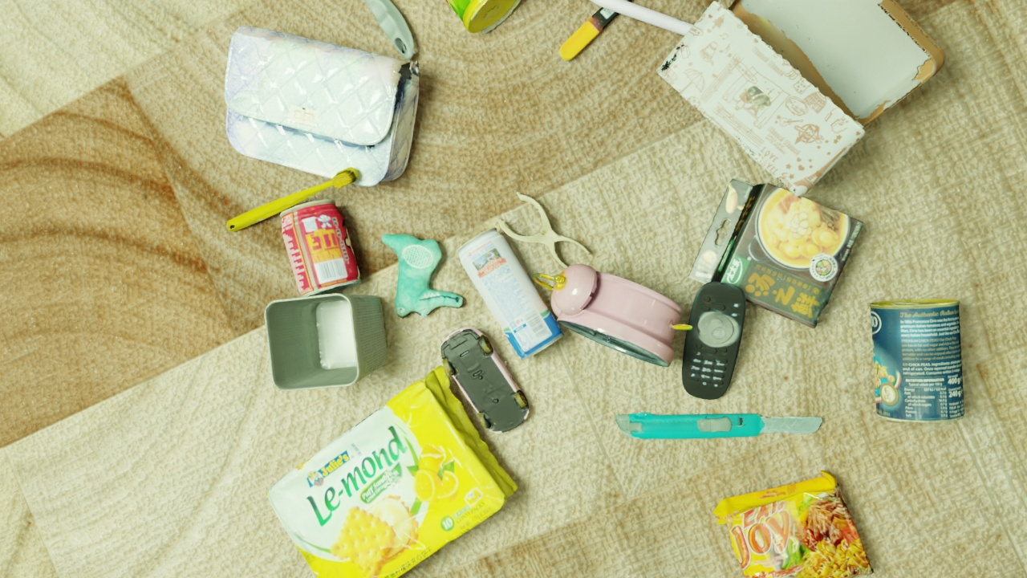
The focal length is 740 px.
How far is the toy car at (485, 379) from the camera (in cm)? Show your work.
Opposite edges: (452, 333), (513, 428)
Actual span ≈ 12.1 cm
Apparent span = √((513 − 452)² + (428 − 333)²) = 113 px
Depth = focal length × actual span / apparent span = 740 × 12.1 / 113 = 79.2 cm
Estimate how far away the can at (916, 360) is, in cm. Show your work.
Opposite edges: (916, 299), (916, 420)
Actual span ≈ 11.4 cm
Apparent span = 420 − 299 = 121 px
Depth = focal length × actual span / apparent span = 740 × 11.4 / 121 = 69.7 cm
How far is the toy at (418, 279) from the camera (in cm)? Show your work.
Opposite edges: (408, 234), (423, 316)
Actual span ≈ 9.0 cm
Apparent span = √((423 − 408)² + (316 − 234)²) = 83 px
Depth = focal length × actual span / apparent span = 740 × 9.0 / 83 = 80.2 cm
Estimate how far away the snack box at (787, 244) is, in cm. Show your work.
Opposite edges: (712, 222), (841, 274)
Actual span ≈ 13.8 cm
Apparent span = √((841 − 712)² + (274 − 222)²) = 139 px
Depth = focal length × actual span / apparent span = 740 × 13.8 / 139 = 73.5 cm
